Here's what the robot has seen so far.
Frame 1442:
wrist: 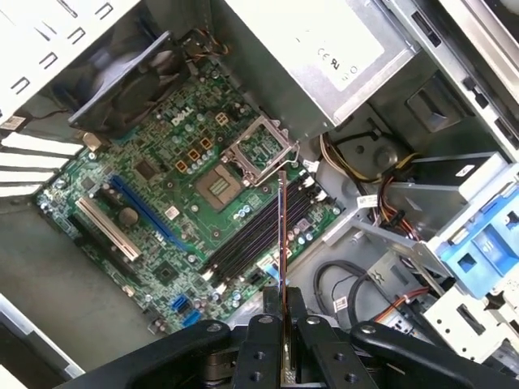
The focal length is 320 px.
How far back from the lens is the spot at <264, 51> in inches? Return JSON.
{"result_in": 8.7}

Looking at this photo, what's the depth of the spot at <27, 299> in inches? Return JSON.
{"result_in": 9.7}

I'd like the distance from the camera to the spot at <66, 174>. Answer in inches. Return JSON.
{"result_in": 13.5}

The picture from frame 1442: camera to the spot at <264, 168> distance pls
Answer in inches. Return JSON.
{"result_in": 14.0}

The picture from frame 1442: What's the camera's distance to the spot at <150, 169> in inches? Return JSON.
{"result_in": 13.7}

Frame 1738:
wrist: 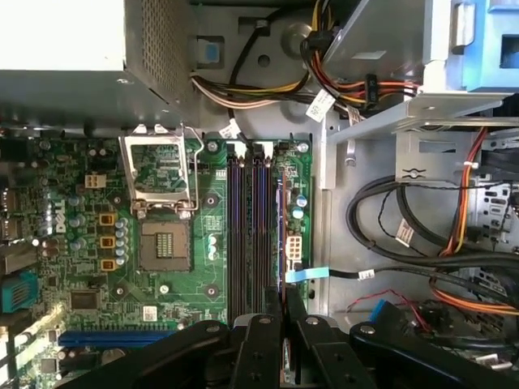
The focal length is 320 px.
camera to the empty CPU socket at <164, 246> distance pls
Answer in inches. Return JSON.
{"result_in": 10.2}

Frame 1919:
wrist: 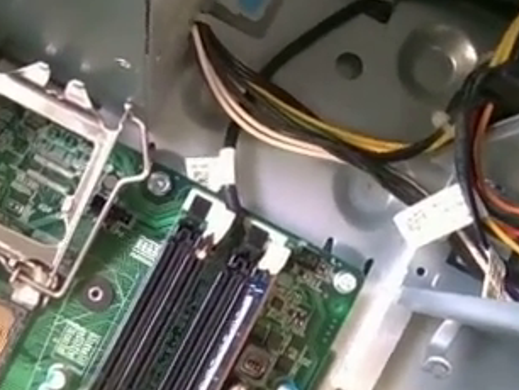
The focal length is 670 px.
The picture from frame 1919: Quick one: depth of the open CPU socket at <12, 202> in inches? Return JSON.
{"result_in": 8.6}

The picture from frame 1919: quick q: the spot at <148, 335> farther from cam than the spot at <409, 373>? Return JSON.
{"result": false}

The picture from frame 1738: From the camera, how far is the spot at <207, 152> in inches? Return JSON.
{"result_in": 10.0}

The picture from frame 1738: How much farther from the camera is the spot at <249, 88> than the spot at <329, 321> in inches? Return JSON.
{"result_in": 5.2}

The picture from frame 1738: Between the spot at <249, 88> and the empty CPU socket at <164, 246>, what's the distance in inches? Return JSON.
{"result_in": 5.6}

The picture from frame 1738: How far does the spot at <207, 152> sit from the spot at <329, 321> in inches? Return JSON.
{"result_in": 6.7}

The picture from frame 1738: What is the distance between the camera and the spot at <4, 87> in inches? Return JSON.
{"result_in": 5.3}

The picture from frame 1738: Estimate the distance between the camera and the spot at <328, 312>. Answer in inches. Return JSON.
{"result_in": 11.0}

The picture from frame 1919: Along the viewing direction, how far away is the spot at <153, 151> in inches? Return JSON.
{"result_in": 9.3}

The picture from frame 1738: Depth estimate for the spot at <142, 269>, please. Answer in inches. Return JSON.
{"result_in": 10.1}

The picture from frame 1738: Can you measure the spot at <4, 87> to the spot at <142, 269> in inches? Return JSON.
{"result_in": 6.4}

